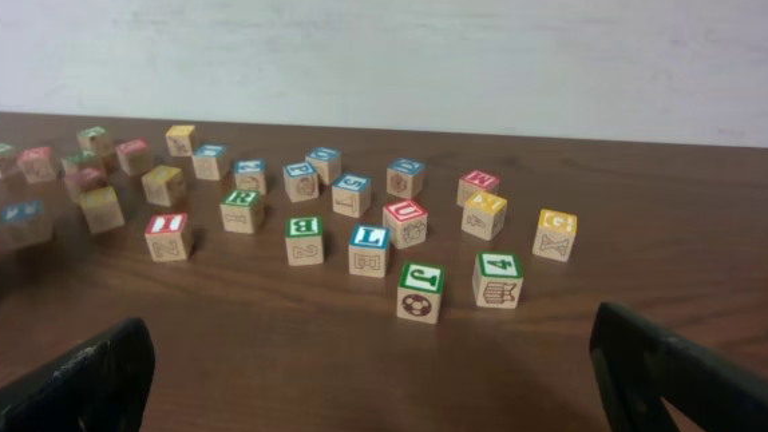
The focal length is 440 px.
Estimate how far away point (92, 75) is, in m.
0.65
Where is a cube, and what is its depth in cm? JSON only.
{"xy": [423, 276], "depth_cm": 31.7}
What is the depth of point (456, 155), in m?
0.55
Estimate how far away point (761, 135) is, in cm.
56.1
